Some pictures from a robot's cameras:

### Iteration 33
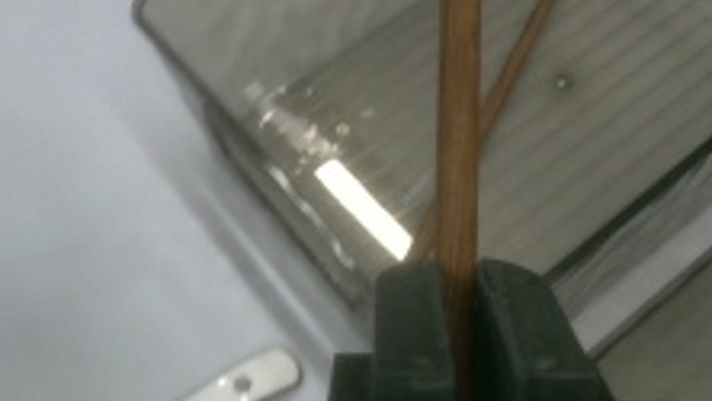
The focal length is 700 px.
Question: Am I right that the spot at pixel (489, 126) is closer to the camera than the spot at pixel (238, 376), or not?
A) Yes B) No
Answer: B

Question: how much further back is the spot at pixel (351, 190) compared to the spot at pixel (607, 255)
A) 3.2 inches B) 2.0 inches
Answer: A

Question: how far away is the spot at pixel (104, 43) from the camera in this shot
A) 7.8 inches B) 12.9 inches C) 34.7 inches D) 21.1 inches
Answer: B


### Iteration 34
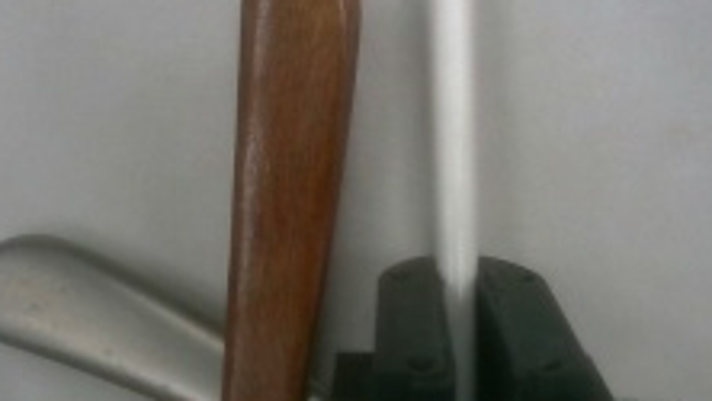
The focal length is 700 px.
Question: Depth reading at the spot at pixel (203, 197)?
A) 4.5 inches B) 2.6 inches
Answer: A


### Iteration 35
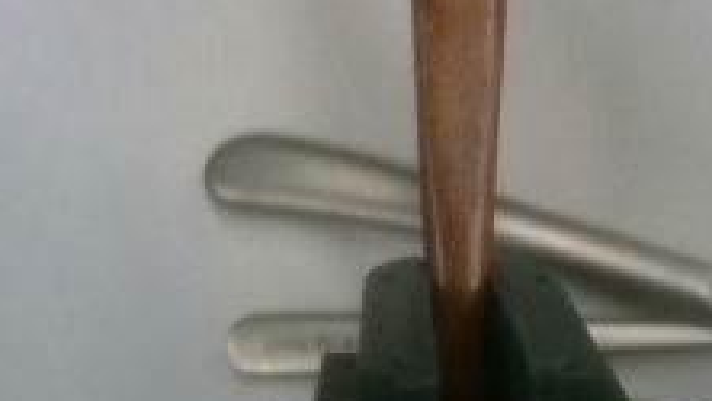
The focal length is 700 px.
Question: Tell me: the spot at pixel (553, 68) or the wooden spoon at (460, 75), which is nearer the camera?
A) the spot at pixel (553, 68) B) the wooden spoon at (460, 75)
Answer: B

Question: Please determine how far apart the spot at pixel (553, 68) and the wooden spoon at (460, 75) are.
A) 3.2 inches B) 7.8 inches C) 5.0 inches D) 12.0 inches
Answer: A

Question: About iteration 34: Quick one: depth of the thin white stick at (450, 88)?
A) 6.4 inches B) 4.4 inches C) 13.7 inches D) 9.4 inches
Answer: B


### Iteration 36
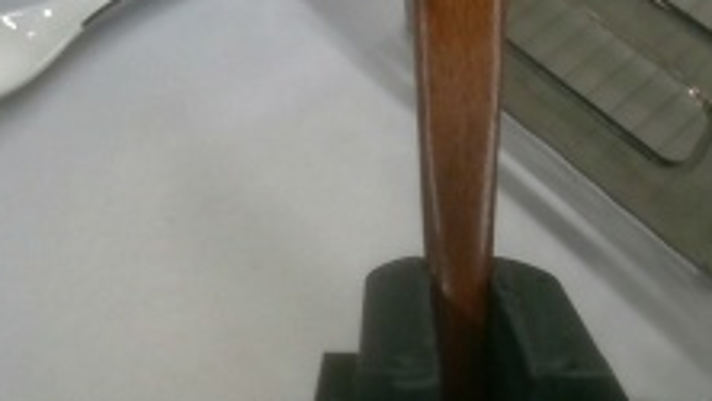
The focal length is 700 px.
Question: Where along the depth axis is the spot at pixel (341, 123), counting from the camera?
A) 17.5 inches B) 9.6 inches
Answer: B

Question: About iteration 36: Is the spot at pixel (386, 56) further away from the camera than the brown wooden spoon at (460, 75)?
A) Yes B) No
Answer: A

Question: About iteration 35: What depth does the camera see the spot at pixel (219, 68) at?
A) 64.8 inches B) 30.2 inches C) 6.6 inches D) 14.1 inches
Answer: C

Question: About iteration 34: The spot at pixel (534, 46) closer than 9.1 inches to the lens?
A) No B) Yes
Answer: B

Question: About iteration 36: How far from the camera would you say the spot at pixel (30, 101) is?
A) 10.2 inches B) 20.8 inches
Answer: A

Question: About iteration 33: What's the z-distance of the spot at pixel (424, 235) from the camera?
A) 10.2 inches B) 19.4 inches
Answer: A

